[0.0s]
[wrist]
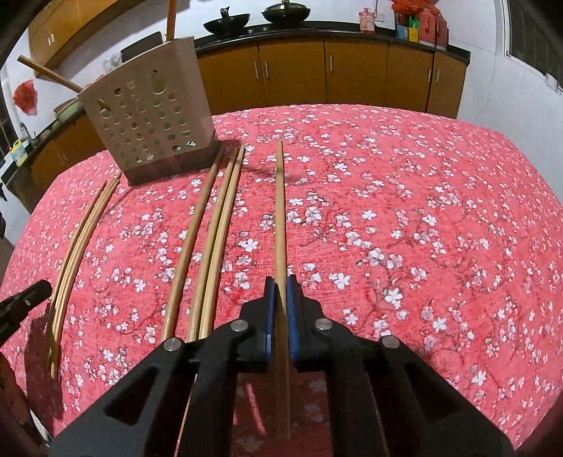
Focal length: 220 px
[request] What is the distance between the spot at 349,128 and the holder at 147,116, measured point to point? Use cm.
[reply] ~24.1 centimeters
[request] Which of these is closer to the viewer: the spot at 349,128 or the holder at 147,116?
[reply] the holder at 147,116
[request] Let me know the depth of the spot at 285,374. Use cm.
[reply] ~9.6 centimeters
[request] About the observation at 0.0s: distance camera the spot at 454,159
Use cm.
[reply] ~20.7 centimeters
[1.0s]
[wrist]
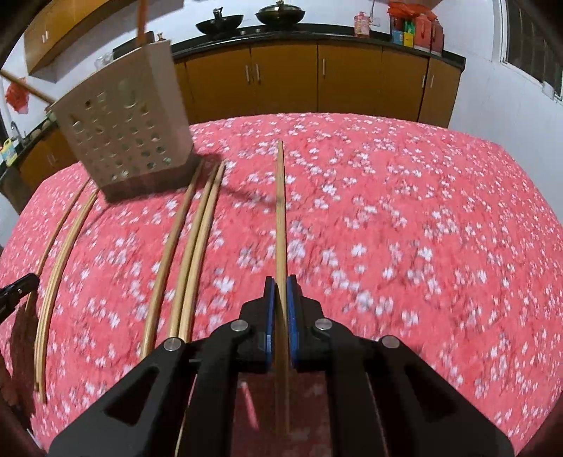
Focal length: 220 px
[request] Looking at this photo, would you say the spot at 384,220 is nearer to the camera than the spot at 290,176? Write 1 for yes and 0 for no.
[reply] 1
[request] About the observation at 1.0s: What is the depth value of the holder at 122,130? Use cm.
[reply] ~14.2 centimeters
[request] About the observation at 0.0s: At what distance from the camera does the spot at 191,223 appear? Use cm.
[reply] ~16.7 centimeters
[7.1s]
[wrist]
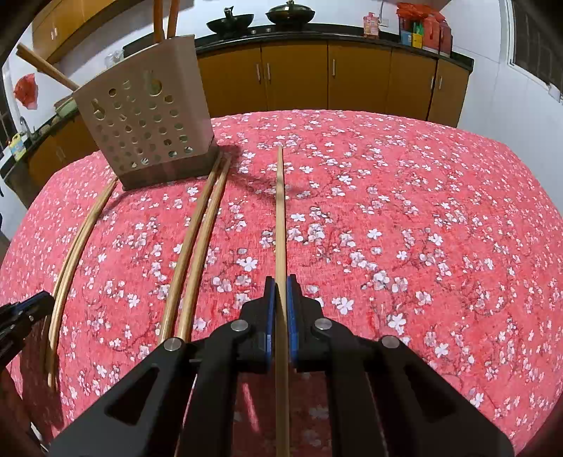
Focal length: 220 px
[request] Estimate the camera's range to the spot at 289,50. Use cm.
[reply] ~91.7 centimeters
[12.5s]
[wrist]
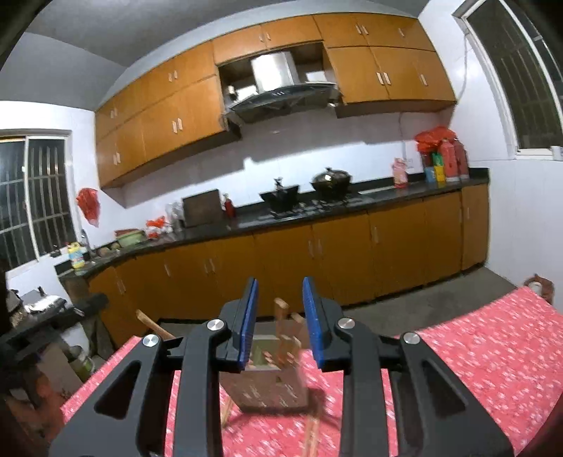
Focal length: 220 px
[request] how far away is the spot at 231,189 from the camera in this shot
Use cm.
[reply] ~196.3 centimeters
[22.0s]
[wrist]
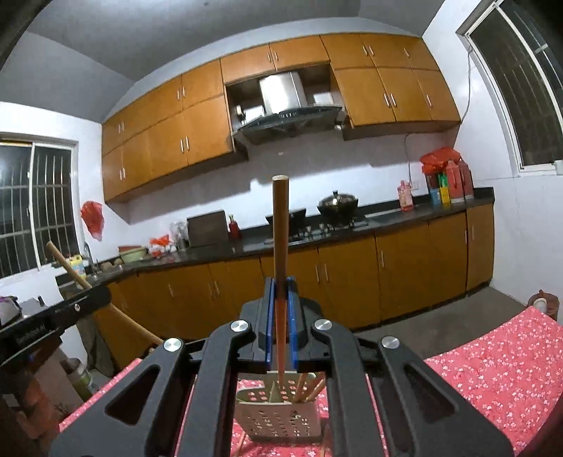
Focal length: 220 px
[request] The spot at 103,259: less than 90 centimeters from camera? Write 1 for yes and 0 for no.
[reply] 0
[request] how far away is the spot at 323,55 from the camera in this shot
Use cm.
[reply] ~135.9 centimeters
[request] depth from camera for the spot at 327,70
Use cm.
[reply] ~148.2 centimeters
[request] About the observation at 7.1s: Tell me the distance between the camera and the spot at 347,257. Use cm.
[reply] ~14.1 centimeters
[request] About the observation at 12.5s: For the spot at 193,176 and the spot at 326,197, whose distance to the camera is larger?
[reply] the spot at 193,176
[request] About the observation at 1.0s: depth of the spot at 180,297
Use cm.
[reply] ~12.7 centimeters
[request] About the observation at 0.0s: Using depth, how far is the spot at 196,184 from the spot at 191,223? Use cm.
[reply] ~5.9 centimeters
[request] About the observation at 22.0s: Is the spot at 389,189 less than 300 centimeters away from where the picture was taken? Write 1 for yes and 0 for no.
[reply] 1
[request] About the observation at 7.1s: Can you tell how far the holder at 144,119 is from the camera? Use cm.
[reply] ~15.5 centimeters
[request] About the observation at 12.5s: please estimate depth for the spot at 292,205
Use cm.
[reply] ~161.7 centimeters
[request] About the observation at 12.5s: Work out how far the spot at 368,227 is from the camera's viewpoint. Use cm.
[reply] ~133.3 centimeters
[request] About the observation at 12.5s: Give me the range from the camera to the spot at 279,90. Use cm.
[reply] ~130.4 centimeters
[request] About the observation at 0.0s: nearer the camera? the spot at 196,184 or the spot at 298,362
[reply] the spot at 298,362
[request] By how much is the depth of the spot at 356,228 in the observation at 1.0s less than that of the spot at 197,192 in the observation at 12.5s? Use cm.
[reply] 185.3 centimeters
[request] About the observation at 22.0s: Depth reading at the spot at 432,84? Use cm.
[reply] ~125.2 centimeters
